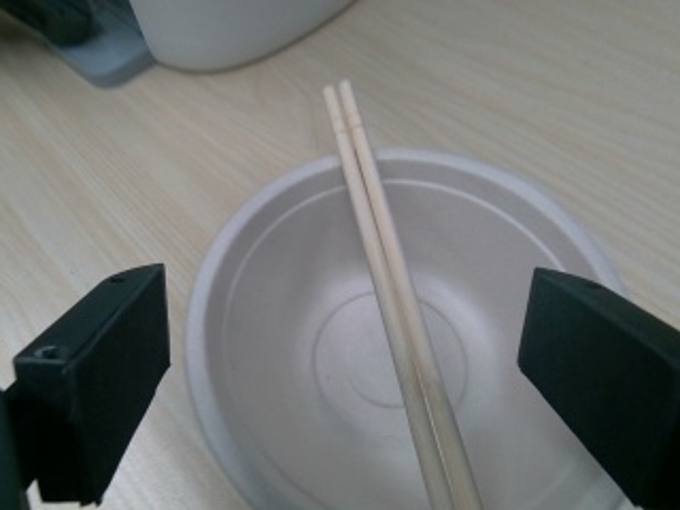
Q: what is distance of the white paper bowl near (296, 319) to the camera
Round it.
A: 7 in.
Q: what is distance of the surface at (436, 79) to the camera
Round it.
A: 10 in.
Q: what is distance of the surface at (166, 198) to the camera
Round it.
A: 8 in.
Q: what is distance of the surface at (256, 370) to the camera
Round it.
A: 6 in.
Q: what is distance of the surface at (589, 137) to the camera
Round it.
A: 9 in.
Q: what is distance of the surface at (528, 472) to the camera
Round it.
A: 5 in.
